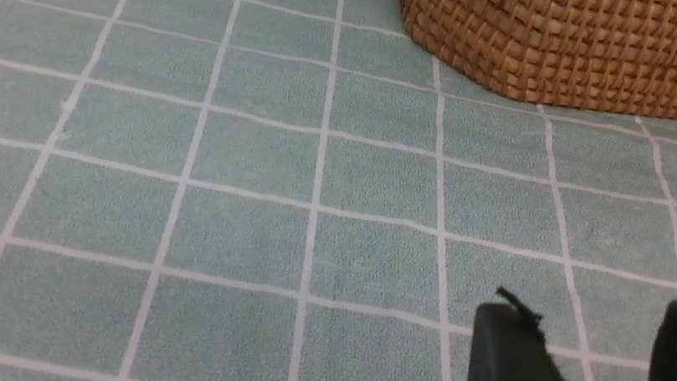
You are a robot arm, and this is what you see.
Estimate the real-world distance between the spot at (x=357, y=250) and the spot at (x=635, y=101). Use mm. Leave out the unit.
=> 165
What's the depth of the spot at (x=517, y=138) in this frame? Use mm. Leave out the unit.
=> 326
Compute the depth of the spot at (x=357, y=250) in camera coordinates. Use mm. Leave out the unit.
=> 261
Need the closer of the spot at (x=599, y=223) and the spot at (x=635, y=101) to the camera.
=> spot at (x=599, y=223)
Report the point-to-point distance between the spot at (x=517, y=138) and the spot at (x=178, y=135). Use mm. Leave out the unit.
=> 144
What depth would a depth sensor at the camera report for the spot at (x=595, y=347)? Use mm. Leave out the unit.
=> 257
